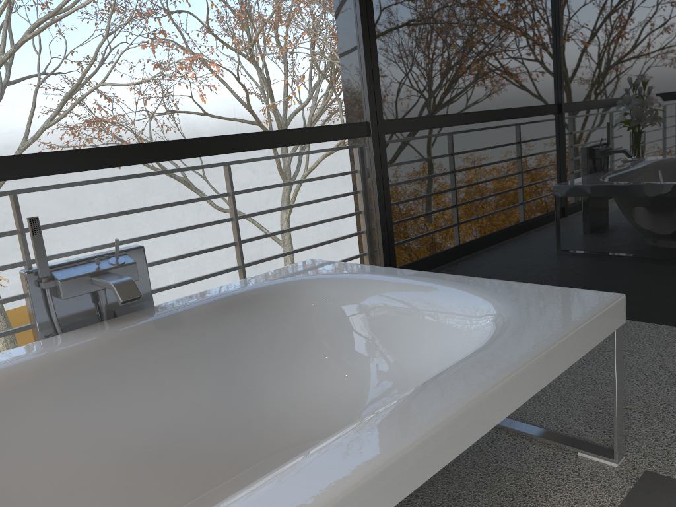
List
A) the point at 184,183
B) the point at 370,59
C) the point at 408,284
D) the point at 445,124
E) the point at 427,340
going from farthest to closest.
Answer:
the point at 184,183, the point at 370,59, the point at 445,124, the point at 408,284, the point at 427,340

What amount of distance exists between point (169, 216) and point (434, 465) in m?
3.57

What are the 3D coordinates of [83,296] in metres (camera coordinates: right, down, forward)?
(-0.85, 0.16, 1.95)

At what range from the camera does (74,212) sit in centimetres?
384

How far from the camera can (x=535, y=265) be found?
10.2 feet

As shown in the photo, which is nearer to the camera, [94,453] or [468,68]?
[94,453]

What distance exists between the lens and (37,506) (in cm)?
153

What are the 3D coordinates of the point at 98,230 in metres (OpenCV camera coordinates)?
(-1.60, -0.12, 3.91)

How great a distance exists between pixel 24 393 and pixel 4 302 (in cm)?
372

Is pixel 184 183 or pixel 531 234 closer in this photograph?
pixel 531 234

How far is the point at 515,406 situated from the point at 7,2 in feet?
46.0

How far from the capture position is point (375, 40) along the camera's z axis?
3.55m

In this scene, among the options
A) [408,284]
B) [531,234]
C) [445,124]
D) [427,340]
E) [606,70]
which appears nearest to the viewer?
[427,340]

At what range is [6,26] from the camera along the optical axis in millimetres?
13157

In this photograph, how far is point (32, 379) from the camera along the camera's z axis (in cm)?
163

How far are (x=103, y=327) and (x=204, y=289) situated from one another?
2.49m

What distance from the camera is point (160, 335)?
1.89 metres

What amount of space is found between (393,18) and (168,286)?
3487 millimetres

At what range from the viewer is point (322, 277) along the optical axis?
88.1 inches

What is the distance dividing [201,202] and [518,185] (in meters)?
2.37

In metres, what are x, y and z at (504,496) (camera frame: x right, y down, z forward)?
(0.46, 0.69, 1.62)

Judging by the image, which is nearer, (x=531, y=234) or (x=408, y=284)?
(x=408, y=284)

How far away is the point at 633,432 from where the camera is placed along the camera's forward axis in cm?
187
